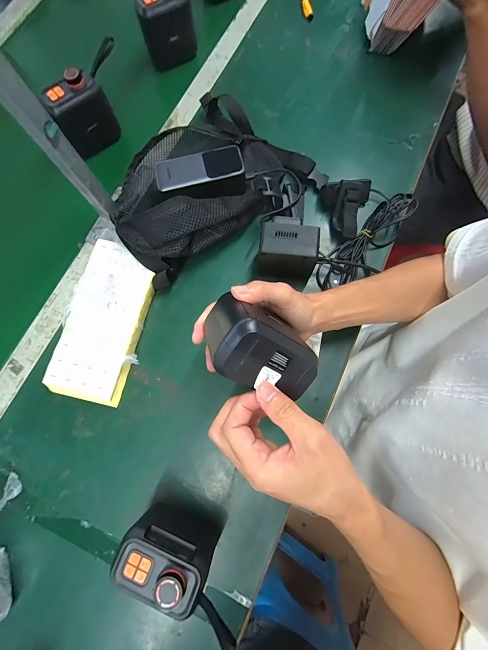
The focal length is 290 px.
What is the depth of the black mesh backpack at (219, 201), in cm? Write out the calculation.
Edge pixels: (154, 289), (312, 159)
Physical size ≈ 30.3 cm
Size in the image = √((312 − 154)² + (289 − 159)²) = 205 px
Depth = focal length × physical size / size in the image = 290 × 30.3 / 205 = 42.9 cm
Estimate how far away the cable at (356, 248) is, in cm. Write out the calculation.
Edge pixels: (320, 289), (416, 201)
Physical size ≈ 19.4 cm
Size in the image = √((416 − 320)² + (289 − 201)²) = 130 px
Depth = focal length × physical size / size in the image = 290 × 19.4 / 130 = 43.3 cm
